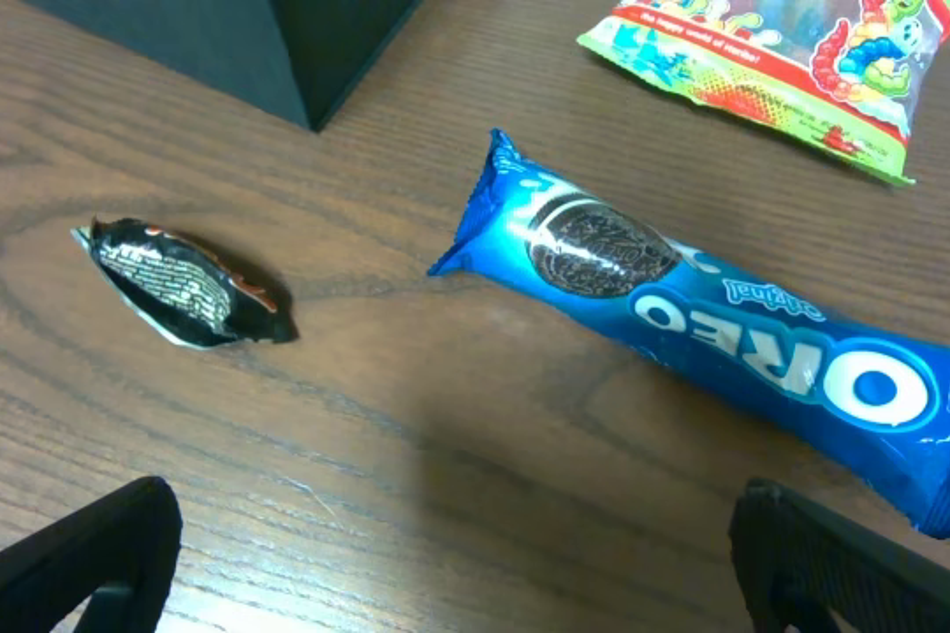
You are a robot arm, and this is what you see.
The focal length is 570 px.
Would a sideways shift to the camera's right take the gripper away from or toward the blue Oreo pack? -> toward
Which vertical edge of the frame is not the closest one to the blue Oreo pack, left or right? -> left
